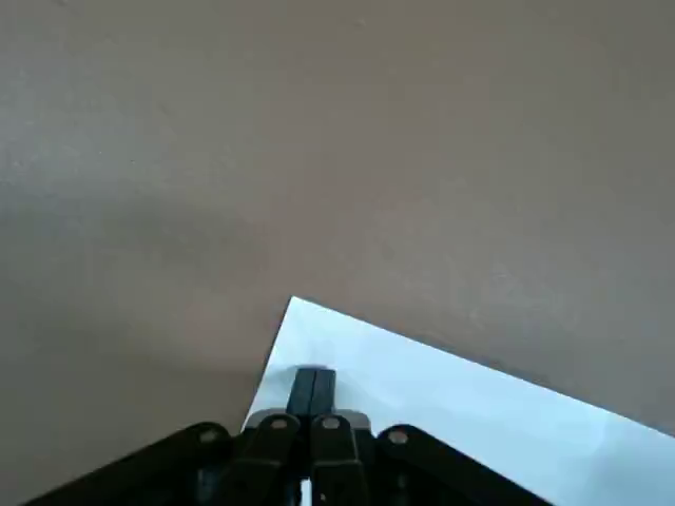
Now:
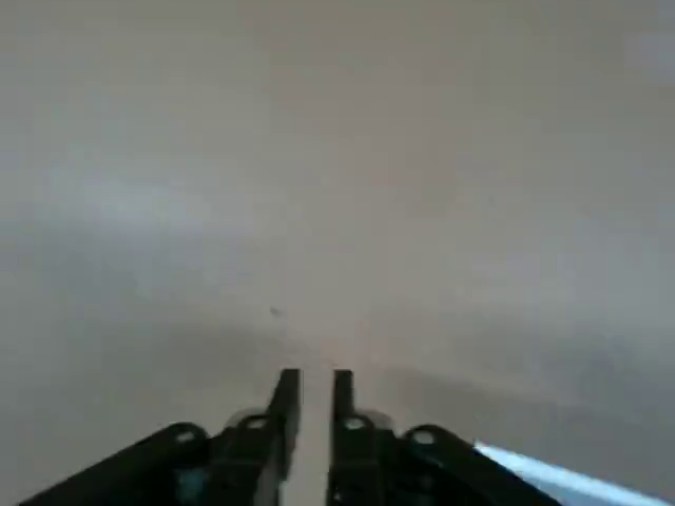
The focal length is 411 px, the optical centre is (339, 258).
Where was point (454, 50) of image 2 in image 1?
out of view
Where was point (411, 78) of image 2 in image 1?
out of view
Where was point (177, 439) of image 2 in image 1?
on the gripper
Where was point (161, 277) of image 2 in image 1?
out of view
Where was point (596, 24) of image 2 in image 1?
out of view
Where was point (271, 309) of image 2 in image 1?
out of view
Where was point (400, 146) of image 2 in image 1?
out of view
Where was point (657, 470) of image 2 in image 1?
[532, 331]
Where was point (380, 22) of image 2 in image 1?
out of view
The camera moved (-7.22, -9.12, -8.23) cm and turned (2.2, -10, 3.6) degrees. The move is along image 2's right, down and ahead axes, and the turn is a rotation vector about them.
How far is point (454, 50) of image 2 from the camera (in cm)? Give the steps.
Match in image 1: out of view, so can't triangulate
Depth by eye ≈ 25.3 cm
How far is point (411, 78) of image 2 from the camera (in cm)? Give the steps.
Match in image 1: out of view, so can't triangulate
Depth by eye ≈ 25.3 cm
